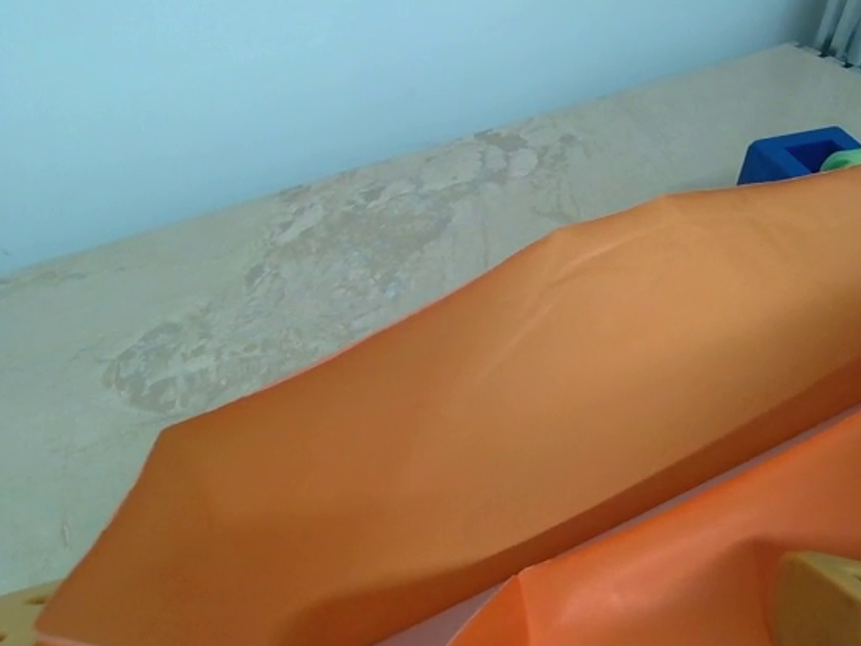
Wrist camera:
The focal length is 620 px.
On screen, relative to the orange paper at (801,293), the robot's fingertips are lower.
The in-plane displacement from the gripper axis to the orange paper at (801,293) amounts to 6.2 centimetres right and 3.4 centimetres up.
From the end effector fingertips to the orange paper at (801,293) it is 8.0 centimetres.
